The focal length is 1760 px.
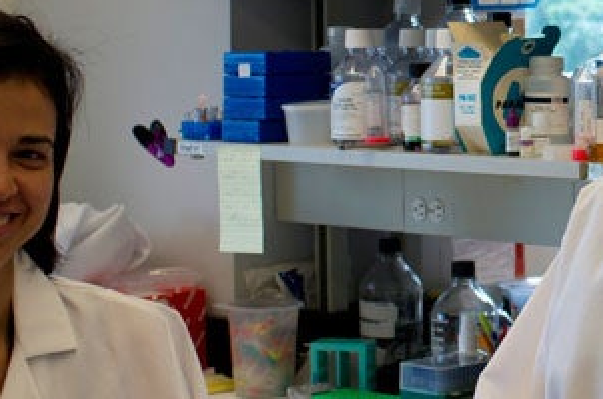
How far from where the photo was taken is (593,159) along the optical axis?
2.77 meters

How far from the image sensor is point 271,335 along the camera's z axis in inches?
135

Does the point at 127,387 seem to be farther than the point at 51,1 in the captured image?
No

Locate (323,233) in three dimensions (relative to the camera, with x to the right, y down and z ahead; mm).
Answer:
(46, 71, 3648)

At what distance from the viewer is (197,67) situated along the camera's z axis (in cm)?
368

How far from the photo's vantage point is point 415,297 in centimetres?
348

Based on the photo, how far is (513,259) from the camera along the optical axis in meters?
3.56

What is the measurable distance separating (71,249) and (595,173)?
1210mm

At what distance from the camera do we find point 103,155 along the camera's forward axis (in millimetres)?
3897

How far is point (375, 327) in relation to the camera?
3437 millimetres

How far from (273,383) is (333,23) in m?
0.74

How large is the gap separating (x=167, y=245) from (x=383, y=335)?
1.93 ft

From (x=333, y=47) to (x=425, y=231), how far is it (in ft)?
1.32

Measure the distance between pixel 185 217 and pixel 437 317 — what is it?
731 mm

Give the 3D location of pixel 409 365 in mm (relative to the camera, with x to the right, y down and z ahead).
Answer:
(186, 286, 3015)

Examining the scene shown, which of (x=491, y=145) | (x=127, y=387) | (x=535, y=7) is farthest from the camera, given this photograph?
(x=535, y=7)

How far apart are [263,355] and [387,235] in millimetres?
393

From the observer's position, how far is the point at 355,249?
3687mm

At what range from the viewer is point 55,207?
1.84 m

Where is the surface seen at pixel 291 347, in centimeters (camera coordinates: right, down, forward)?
(-2, 29, 347)

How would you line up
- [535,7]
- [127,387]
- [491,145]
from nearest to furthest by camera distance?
[127,387] < [491,145] < [535,7]

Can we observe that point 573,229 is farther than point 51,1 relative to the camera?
No

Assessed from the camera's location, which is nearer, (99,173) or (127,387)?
(127,387)
